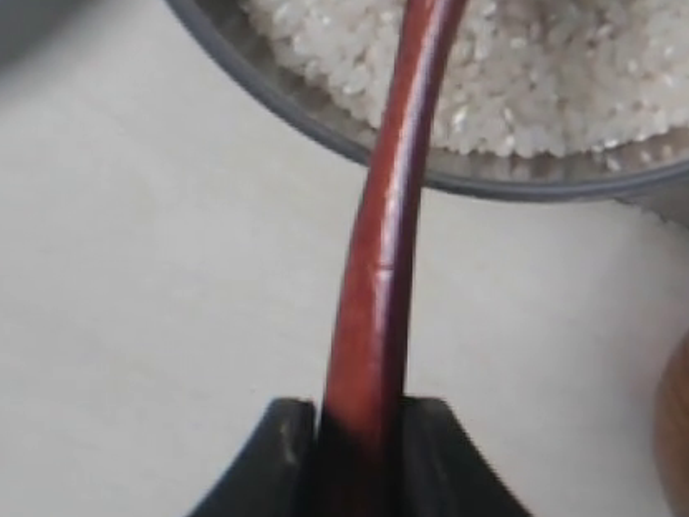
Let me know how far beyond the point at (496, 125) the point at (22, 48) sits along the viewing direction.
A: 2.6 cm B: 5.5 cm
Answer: B: 5.5 cm
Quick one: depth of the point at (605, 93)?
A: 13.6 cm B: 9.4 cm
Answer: A: 13.6 cm
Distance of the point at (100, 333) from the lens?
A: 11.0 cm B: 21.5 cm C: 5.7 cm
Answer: B: 21.5 cm
